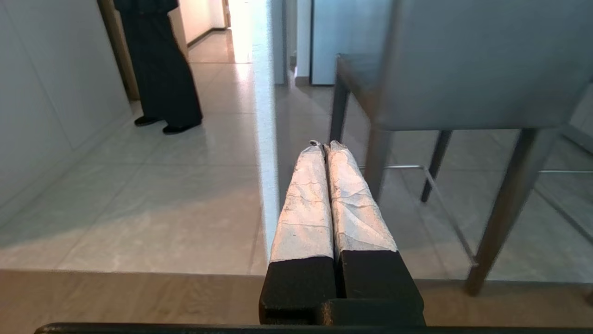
Which has the larger depth value, pixel (491,167) or pixel (106,298)? Format: JSON
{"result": "pixel (491,167)"}
How far does pixel (209,16) lie from the point of view of this shot in meters? Format: JSON
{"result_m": 4.16}
Camera-to-pixel (15,16) range in meters? Format: JSON
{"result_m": 1.13}
quick check: pixel (235,73) or pixel (195,203) closer to cam? Format: JSON
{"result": "pixel (195,203)"}
Estimate the distance from the camera to pixel (479,218). Use meters. Format: JSON
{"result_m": 1.15}
